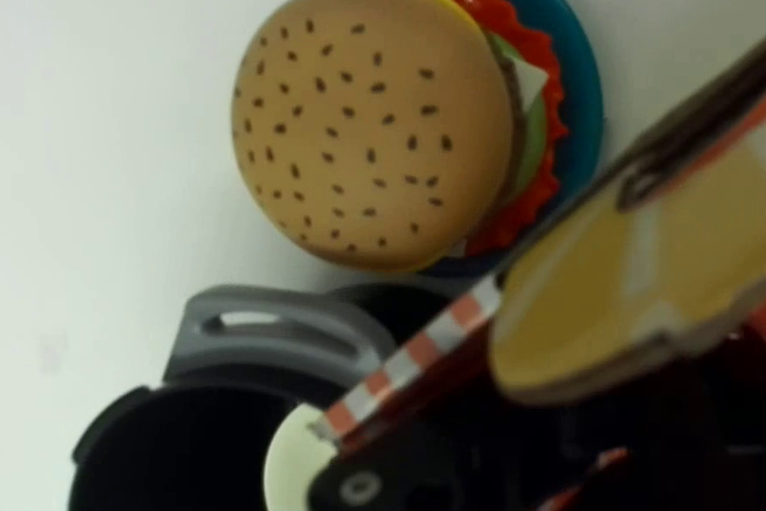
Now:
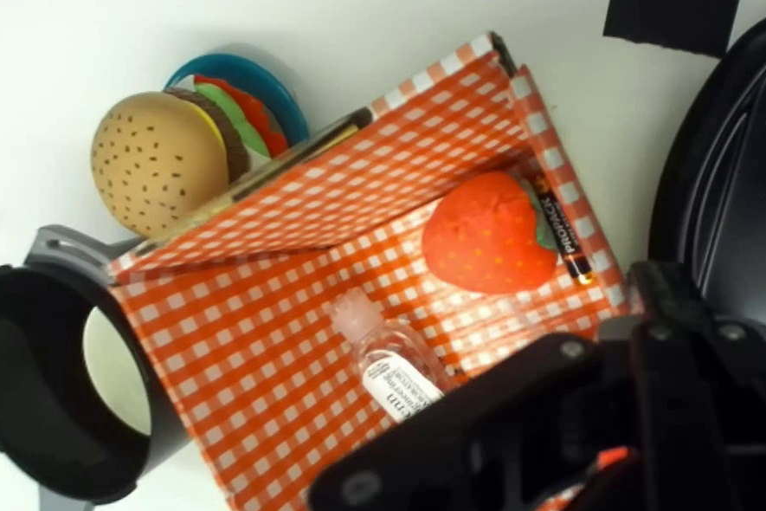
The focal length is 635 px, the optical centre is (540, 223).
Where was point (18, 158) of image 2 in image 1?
[73, 244]
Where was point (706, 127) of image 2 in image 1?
out of view
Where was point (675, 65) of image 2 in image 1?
out of view
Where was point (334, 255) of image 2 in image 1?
hidden
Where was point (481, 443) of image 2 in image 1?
on the gripper
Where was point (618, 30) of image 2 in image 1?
out of view
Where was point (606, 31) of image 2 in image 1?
out of view
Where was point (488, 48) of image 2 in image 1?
out of view
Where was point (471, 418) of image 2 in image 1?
on the gripper
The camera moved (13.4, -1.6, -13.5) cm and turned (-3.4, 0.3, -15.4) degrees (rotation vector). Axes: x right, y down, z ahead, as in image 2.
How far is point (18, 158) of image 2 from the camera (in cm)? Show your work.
Same point in image 1: (73, 244)
Lens distortion: small
With the camera's turn undone = (73, 244) rotated by (3.4, -0.3, 15.4) degrees = (82, 80)
Disparity in y = 80 − 158 = -78 px
Pixels from centre = 80 − 223 = -143 px
Depth = (focal length × move down − pixels from centre × move ahead) / disparity = (635 × (-1.6) − (-143) × (-13.5)) / (-78) = (-1016 − 1930.5) / (-78) = -2946.5 / (-78) = 37.8 cm
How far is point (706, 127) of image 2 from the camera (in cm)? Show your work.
Same point in image 1: out of view, so can't triangulate
Depth by eye ≈ 22.9 cm
